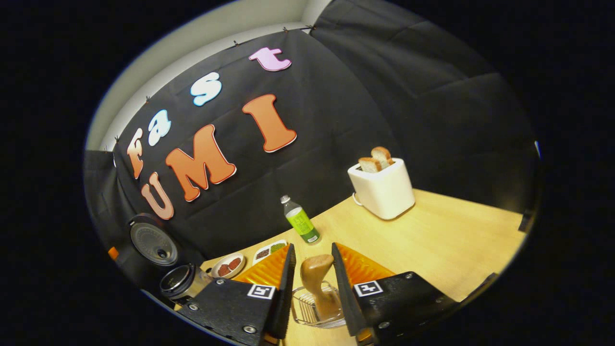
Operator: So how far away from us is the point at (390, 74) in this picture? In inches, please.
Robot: 19.7 inches
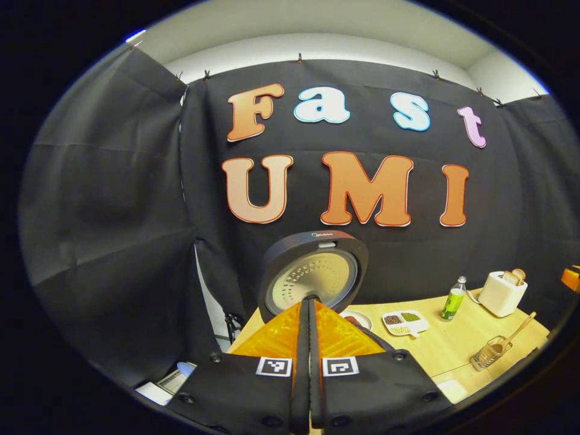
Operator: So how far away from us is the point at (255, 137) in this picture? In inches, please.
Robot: 29.9 inches
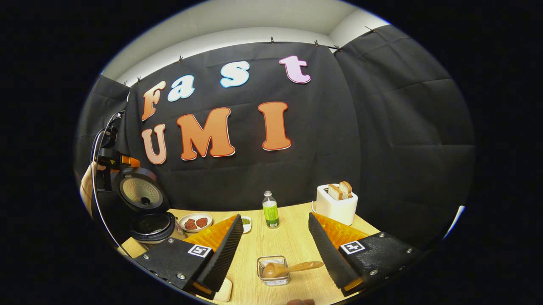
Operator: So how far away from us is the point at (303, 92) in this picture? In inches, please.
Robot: 28.6 inches
